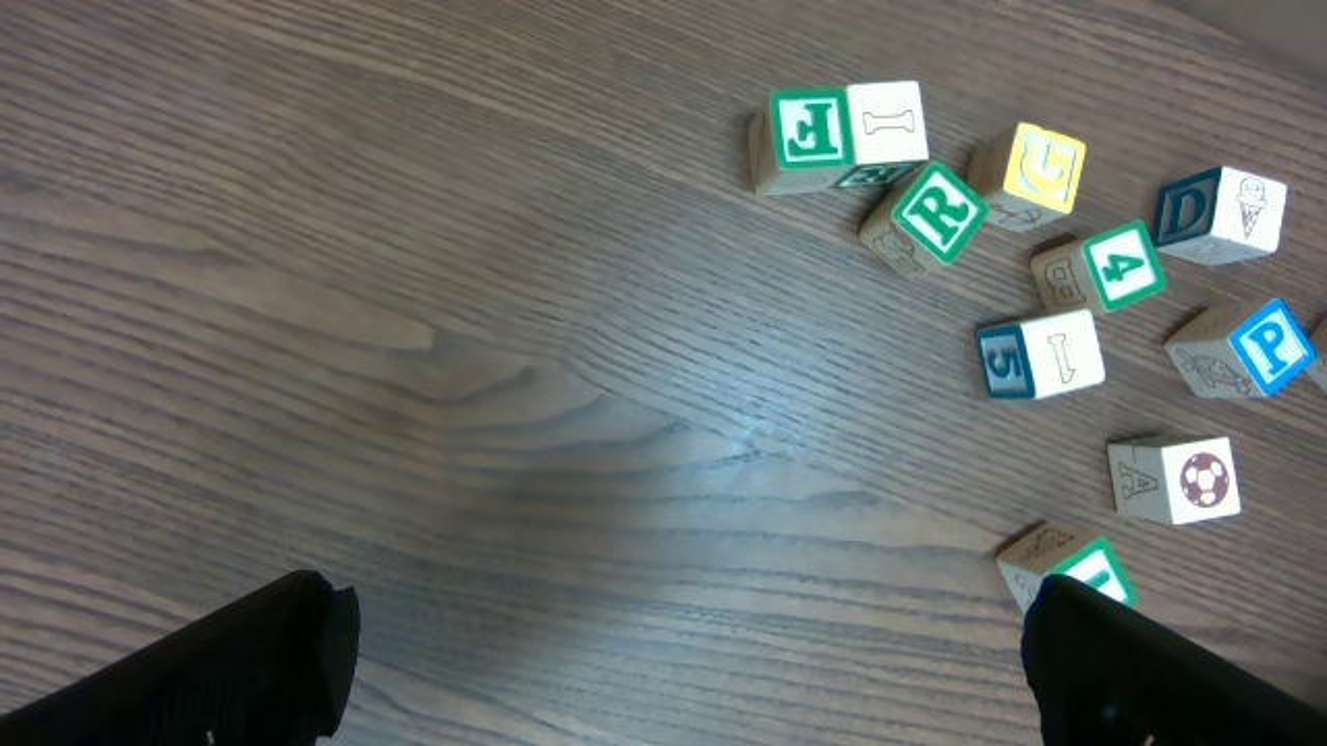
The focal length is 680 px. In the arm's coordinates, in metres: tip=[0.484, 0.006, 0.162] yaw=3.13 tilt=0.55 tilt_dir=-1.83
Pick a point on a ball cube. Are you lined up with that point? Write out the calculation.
Ball cube: pixel (1172, 473)
Spot straight below the gripper: (598, 492)
Offset right in the picture ≈ 0.220 m
Offset up in the picture ≈ 0.010 m
Picture right, in the arm's axes = (cos(yaw), sin(yaw)) = (cos(3.13), sin(3.13)) = (-1.000, 0.012)
Picture up, in the arm's axes = (-sin(yaw), cos(yaw)) = (-0.012, -1.000)
Move = offset right * picture right + offset up * picture up = 0.220 * (-1.000, 0.012) + 0.010 * (-0.012, -1.000) = (-0.220, -0.007) m
Target = tip + move = (0.484, 0.006) + (-0.220, -0.007) = (0.264, -0.001) m
Length of the move = sqrt((-0.220)^2 + (-0.007)^2) = 0.220 m
Lined up (within 0.02 m)? 0.220 >= 0.02, so no
